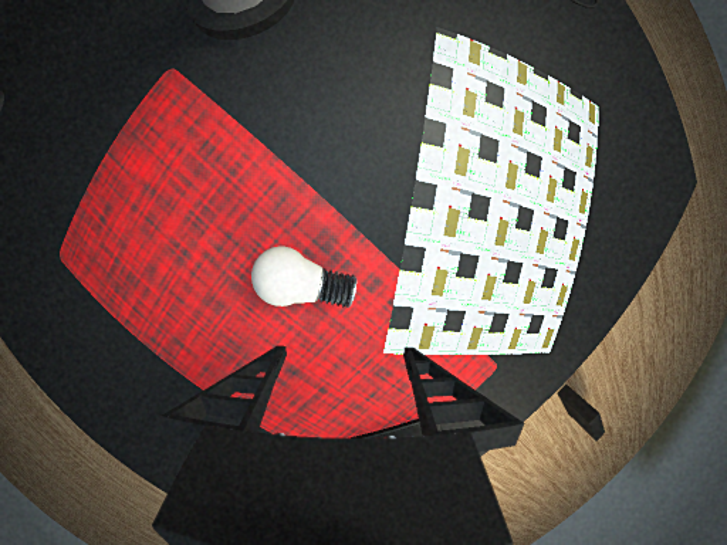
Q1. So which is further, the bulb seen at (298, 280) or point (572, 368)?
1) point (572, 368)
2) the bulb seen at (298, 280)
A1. 1

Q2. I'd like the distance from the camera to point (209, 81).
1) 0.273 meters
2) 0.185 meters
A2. 2

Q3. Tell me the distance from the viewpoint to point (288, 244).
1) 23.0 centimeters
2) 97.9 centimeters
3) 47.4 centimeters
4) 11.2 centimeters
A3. 1

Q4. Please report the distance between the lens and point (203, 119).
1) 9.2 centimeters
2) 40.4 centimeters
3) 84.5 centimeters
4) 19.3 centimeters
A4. 4

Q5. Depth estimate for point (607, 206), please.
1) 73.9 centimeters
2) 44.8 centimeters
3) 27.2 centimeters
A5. 3

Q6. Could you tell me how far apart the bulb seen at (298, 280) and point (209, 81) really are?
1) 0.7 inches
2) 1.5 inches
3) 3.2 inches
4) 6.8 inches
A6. 4

